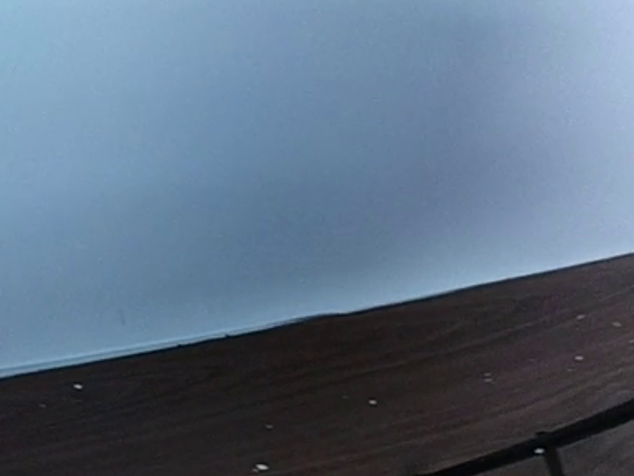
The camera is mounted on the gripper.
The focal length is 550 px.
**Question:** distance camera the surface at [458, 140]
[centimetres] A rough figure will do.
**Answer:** 60 centimetres.

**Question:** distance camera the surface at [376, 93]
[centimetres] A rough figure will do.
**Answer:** 53 centimetres.

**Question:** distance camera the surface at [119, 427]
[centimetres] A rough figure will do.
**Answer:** 49 centimetres.

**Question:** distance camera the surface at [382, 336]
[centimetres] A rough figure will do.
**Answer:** 63 centimetres.

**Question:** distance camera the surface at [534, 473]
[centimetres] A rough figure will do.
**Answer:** 48 centimetres.

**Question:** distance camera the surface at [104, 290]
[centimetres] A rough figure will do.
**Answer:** 54 centimetres.

